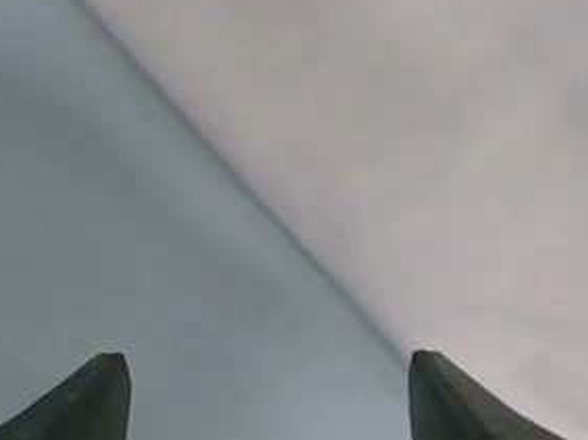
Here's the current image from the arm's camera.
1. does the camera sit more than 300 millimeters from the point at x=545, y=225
no
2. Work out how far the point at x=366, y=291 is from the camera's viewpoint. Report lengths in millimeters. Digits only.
187
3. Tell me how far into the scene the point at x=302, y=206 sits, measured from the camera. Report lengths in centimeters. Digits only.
18.2
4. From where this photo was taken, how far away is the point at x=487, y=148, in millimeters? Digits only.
177
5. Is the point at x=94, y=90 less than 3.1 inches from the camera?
no
